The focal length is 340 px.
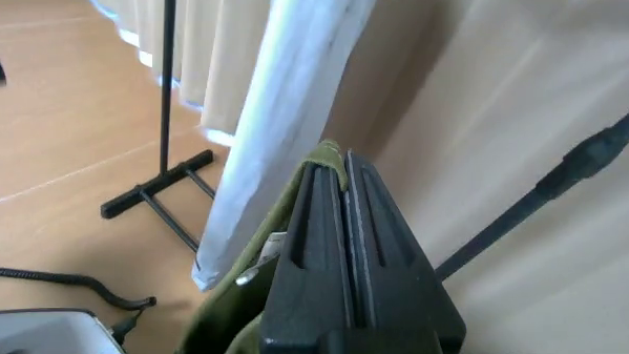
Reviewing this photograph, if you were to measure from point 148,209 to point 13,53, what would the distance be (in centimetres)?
85.5

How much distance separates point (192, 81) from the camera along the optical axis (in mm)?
1136

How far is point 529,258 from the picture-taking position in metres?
0.709

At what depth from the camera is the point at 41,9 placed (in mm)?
1410

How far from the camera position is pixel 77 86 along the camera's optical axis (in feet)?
3.967

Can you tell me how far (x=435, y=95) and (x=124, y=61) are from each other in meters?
1.234

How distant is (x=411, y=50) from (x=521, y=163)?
0.298m

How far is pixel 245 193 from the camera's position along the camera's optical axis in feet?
1.530

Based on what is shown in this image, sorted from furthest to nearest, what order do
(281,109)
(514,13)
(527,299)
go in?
(527,299) → (514,13) → (281,109)

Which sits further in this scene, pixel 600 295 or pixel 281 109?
pixel 600 295

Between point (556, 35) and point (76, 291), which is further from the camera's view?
point (76, 291)

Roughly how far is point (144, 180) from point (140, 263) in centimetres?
27.5

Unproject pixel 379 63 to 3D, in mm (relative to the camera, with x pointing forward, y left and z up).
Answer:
(703, -135, 232)

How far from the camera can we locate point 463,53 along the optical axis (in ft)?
1.978

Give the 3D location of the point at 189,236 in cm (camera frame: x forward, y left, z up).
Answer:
(95.7, 34.9, -16.9)

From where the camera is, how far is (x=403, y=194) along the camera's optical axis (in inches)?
33.03

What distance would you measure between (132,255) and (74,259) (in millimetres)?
134

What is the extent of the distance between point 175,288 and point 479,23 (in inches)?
34.88

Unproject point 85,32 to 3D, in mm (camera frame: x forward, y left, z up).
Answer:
(1392, 938, 594)

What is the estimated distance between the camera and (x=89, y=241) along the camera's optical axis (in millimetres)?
891

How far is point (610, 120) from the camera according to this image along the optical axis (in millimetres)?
524

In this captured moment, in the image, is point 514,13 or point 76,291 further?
point 76,291

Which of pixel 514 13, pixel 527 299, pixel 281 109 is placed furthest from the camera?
pixel 527 299
